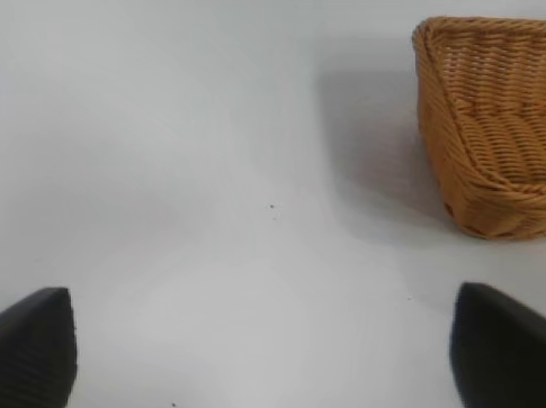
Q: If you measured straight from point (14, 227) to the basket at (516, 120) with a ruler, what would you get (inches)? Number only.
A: 17
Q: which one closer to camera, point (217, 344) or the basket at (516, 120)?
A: point (217, 344)
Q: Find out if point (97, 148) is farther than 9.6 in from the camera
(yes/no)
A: Yes
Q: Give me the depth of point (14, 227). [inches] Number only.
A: 17
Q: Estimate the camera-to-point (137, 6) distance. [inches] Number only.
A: 24
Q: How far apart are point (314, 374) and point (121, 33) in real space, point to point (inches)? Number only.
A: 15
